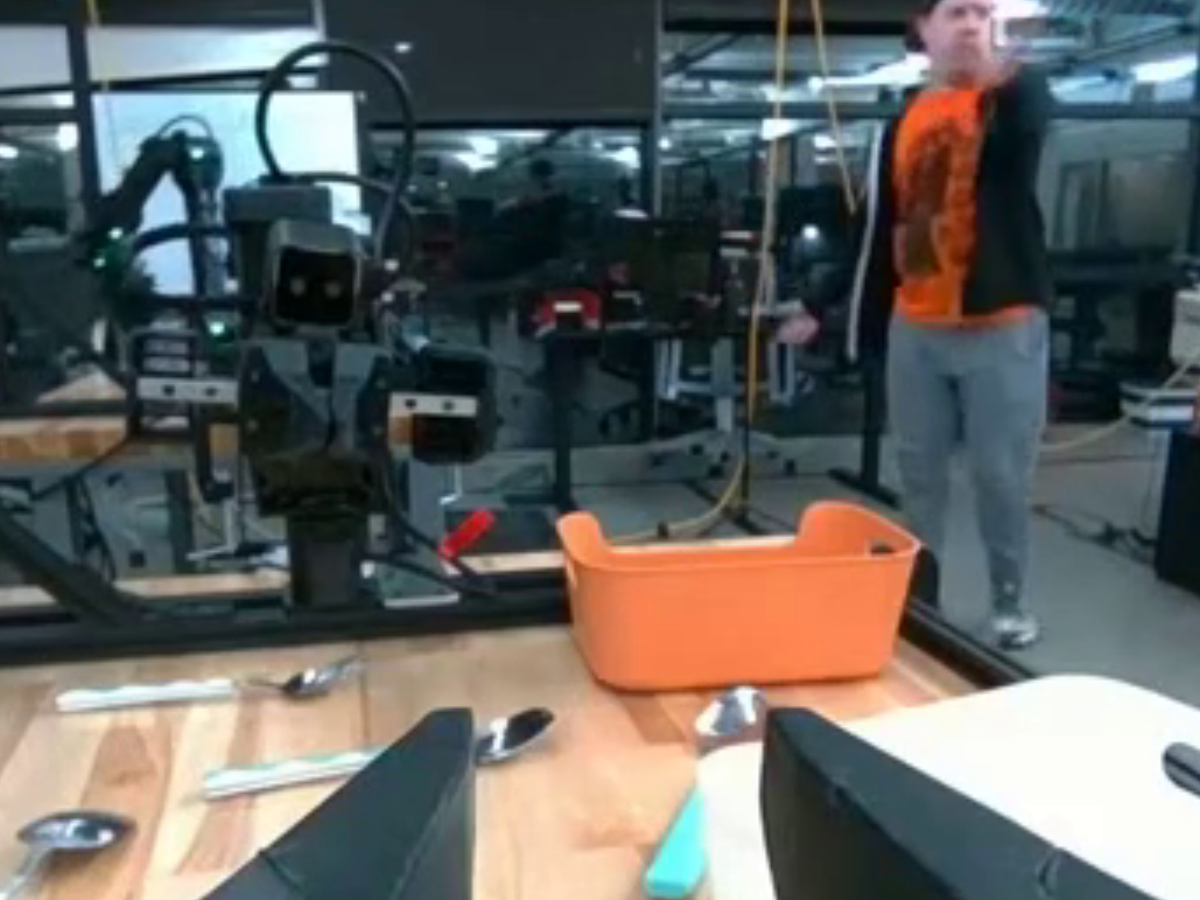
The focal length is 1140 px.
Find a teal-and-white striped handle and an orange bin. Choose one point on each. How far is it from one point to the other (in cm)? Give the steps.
Teal-and-white striped handle: pixel (236, 779), depth ≈ 56.1 cm
Orange bin: pixel (708, 614), depth ≈ 63.5 cm
Offset in the image plane ≈ 25.6 cm
Depth offset = 63.5 - 56.1 = 7.4 cm
Total distance = √(offset in the image plane² + depth offset²) = √(25.6² + 7.4²) = 26.6 cm
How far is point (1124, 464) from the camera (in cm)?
512.2
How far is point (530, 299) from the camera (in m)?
4.387
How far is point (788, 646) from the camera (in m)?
0.648
